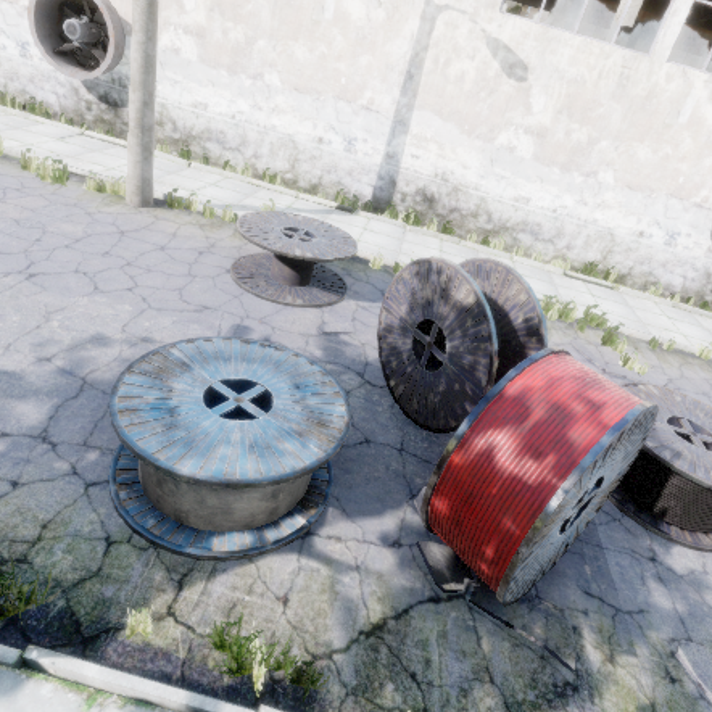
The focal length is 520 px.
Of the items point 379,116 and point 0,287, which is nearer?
point 0,287

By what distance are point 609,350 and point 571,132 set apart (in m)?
6.11

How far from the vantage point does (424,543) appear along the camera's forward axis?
4.86 m

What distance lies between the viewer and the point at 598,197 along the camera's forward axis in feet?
43.0

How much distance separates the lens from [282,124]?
536 inches

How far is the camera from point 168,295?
7849mm

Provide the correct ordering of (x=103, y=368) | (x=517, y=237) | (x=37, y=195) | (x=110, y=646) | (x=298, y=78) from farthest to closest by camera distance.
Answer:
1. (x=517, y=237)
2. (x=298, y=78)
3. (x=37, y=195)
4. (x=103, y=368)
5. (x=110, y=646)

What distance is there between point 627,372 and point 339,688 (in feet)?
25.5

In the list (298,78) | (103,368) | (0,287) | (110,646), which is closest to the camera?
(110,646)

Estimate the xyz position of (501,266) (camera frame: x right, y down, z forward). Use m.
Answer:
(1.78, -1.10, 6.09)

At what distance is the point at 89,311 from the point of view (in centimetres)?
702

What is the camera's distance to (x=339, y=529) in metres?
4.92

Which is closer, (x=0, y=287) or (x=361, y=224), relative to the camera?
(x=0, y=287)

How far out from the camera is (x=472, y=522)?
393 cm

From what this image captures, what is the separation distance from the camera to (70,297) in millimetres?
7214

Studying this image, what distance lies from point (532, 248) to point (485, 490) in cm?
1171

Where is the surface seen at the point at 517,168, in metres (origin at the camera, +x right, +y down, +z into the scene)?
(4.29, -4.97, 13.11)

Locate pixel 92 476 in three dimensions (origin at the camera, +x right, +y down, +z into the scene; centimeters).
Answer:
(-235, 106, 483)

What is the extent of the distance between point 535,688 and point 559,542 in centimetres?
114

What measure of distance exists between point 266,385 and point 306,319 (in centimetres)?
326

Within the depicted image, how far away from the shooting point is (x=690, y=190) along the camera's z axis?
41.5ft

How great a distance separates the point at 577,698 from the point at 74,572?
3.96 metres

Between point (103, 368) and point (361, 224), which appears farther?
point (361, 224)
